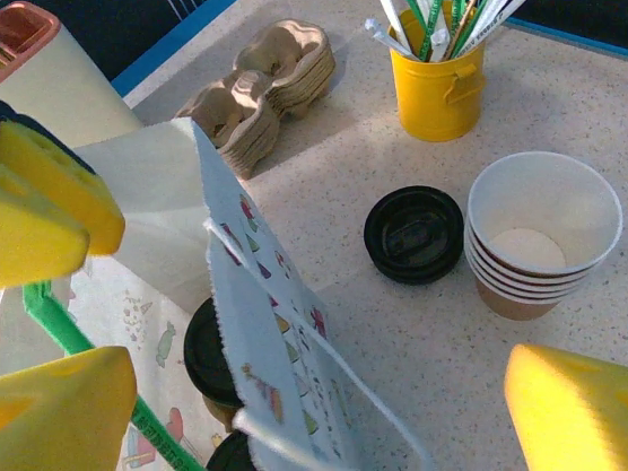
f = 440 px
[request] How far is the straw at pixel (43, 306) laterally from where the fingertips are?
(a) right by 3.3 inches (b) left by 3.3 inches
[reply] b
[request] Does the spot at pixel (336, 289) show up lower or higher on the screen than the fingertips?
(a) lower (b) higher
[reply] b
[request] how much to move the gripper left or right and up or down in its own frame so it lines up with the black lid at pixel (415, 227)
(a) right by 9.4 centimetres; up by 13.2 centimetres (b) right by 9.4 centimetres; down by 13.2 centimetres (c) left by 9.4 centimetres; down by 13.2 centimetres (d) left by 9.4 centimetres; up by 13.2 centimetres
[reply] b
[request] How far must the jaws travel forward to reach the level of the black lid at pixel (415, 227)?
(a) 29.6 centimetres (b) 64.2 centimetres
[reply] a
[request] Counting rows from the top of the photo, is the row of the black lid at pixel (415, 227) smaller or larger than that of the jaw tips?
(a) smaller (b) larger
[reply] a
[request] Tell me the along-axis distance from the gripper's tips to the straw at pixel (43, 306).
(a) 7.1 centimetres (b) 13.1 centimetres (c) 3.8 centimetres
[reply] c
